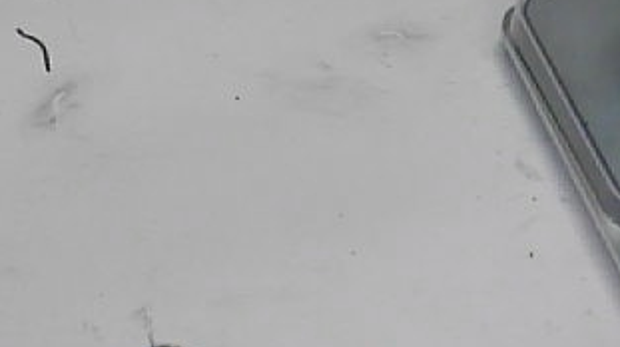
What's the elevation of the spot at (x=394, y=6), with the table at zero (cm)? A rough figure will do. 0
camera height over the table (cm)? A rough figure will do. 36
